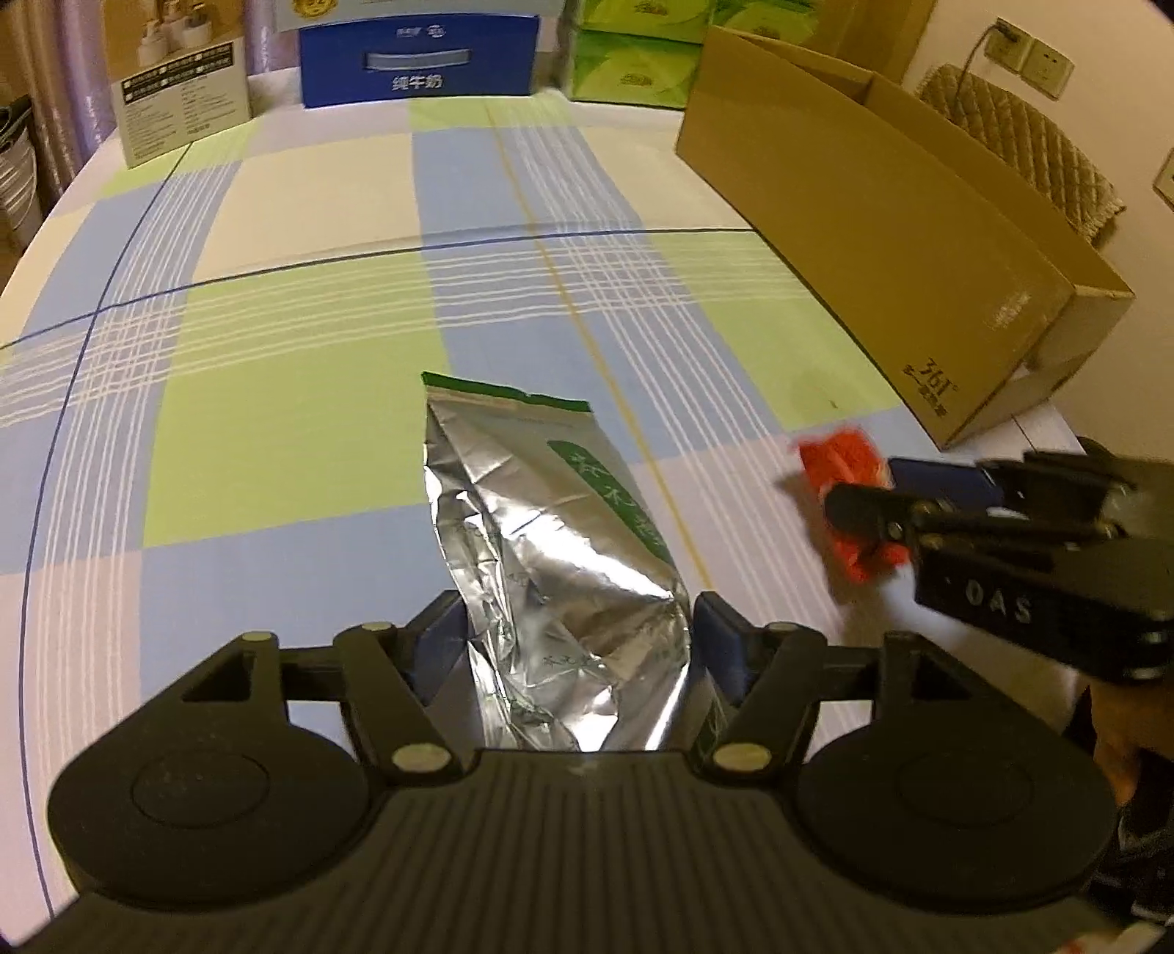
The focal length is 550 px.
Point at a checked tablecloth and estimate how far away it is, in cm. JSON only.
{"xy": [309, 309], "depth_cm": 25.2}
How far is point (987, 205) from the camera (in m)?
0.193
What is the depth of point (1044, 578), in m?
0.096
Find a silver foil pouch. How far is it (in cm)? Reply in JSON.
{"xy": [544, 514], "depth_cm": 13.7}
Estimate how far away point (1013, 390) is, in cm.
23.8
